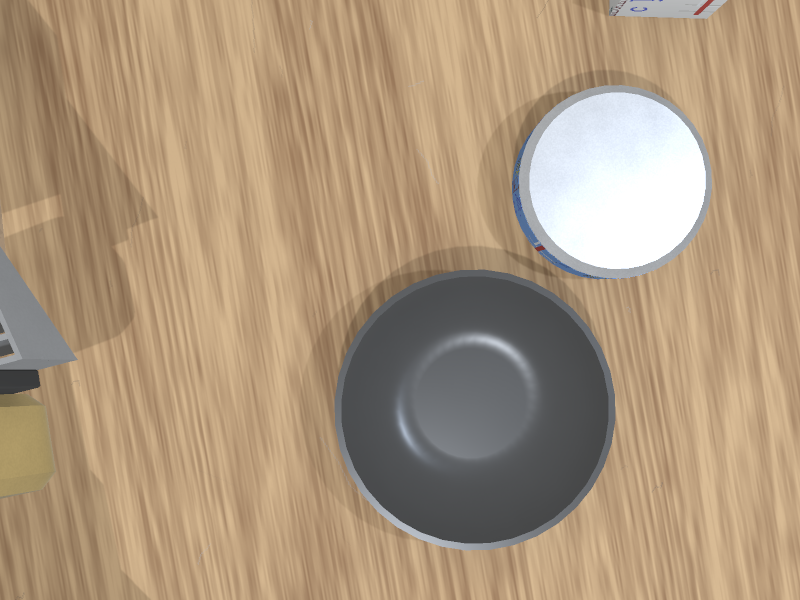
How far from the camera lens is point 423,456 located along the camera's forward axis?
456 millimetres

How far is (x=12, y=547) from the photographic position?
46.1cm

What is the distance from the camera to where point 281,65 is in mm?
459

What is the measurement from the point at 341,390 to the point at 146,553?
0.418ft

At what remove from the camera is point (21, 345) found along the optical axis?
0.970 feet

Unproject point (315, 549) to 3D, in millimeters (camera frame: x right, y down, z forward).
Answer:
(-40, 118, 461)

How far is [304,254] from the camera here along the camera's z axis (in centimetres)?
46.0

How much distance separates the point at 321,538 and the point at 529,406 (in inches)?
4.58

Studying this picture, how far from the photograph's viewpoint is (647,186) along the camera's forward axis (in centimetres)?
42.4

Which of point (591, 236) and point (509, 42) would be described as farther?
point (509, 42)

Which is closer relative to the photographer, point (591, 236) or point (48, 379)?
point (591, 236)

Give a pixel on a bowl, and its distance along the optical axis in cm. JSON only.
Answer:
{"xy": [475, 409], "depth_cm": 45.6}

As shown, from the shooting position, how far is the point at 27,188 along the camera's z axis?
459mm

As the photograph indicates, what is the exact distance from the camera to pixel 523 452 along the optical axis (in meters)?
0.456

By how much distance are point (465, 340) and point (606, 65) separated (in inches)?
5.73

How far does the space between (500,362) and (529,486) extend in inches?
2.30

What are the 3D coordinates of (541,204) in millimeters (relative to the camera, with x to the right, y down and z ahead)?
(62, -42, 425)
